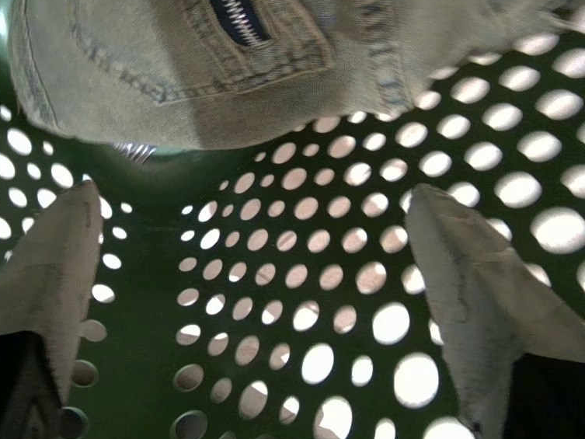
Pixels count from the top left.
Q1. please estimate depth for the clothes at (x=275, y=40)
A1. 8.7 inches

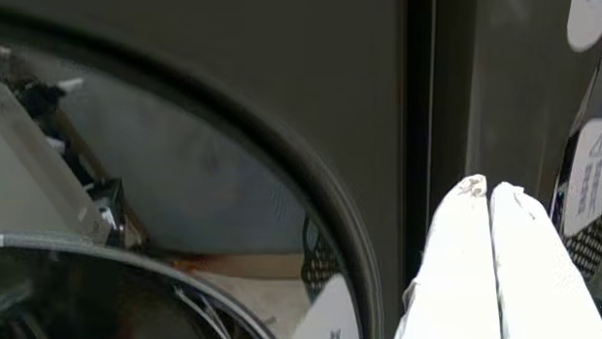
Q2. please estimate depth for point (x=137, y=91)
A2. 8.6 inches

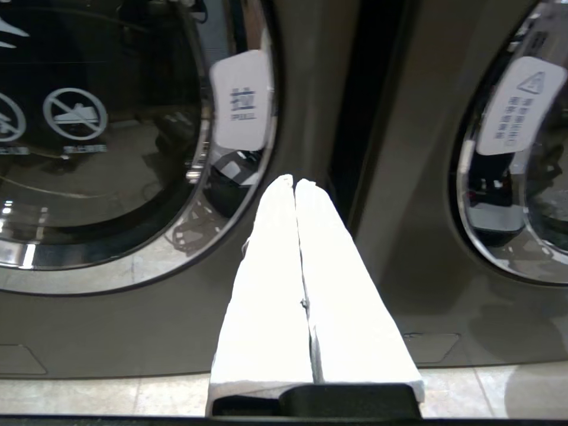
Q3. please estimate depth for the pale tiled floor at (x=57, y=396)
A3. 26.7 inches

